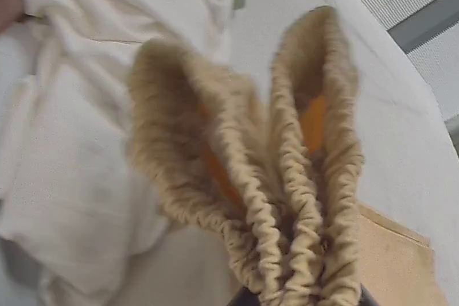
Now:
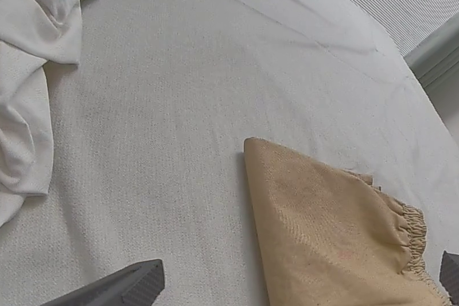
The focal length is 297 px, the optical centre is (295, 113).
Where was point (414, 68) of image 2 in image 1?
[451, 137]
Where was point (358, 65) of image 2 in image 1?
[416, 127]
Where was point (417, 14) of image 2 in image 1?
out of view
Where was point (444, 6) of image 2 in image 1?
out of view
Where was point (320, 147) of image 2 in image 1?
[393, 206]
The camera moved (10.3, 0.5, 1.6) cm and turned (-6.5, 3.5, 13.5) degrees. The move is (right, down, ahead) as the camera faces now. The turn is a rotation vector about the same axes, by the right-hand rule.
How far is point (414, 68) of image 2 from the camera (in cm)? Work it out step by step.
Match in image 1: (451, 137)
Lens distortion: too large to triangulate
Depth ≈ 180.3 cm
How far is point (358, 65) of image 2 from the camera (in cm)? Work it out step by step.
Match in image 1: (416, 127)
Lens distortion: too large to triangulate
Depth ≈ 76.4 cm
